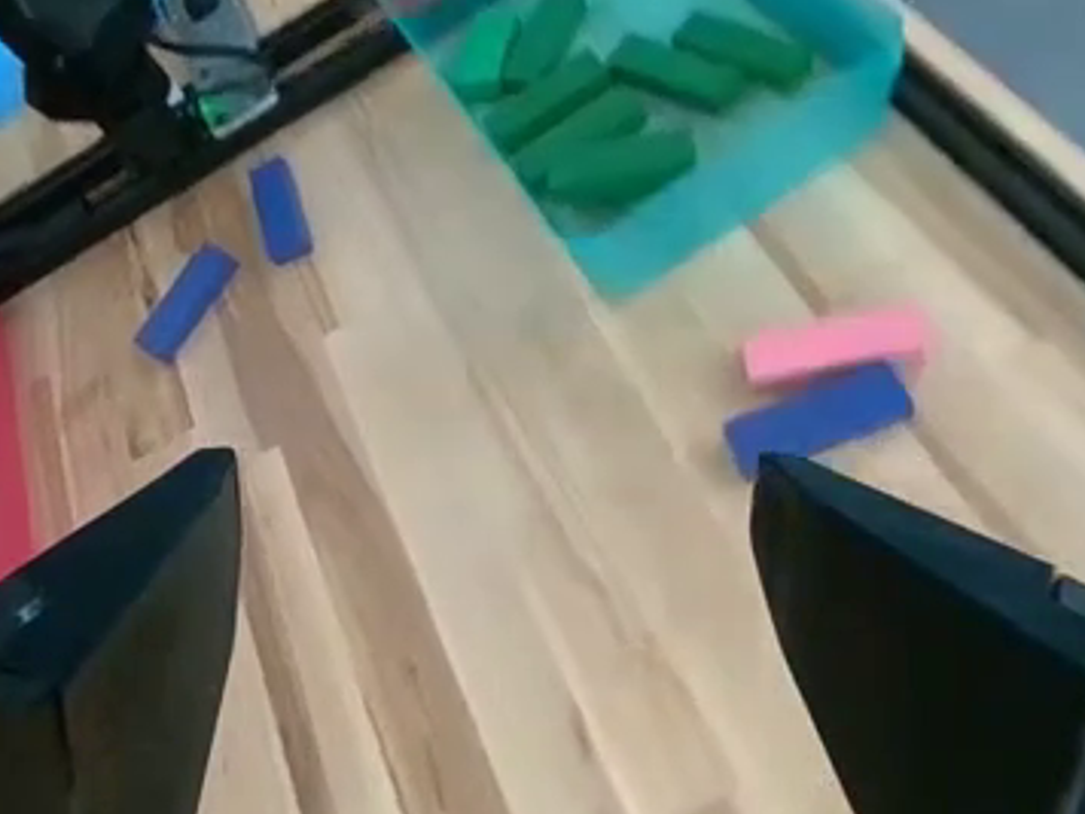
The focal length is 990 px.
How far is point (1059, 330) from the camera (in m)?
0.412
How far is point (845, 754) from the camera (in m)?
0.089
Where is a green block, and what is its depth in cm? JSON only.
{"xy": [717, 38], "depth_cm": 54.2}
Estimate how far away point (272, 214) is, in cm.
60.9
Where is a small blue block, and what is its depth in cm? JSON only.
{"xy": [848, 403], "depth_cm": 41.9}
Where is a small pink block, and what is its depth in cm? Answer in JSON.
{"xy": [876, 336], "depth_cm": 42.9}
